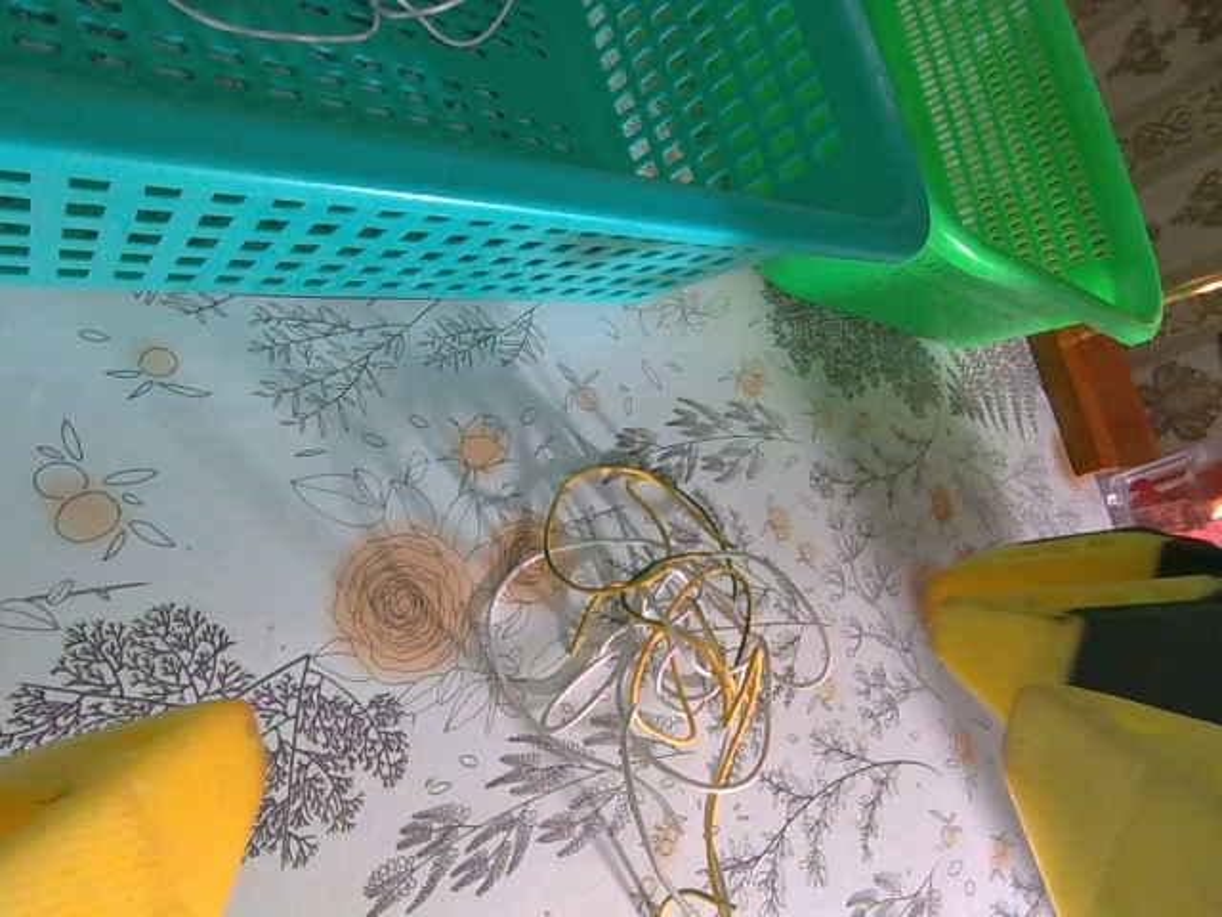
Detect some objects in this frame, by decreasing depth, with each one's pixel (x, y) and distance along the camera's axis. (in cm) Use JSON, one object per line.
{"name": "clear plastic container", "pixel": [1180, 493], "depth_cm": 48.2}
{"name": "green plastic basket", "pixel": [1037, 222], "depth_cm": 44.1}
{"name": "teal plastic basket", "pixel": [589, 149], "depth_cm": 30.0}
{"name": "tangled yellow white wire", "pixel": [676, 637], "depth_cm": 25.7}
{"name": "white cable", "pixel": [611, 660], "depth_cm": 24.0}

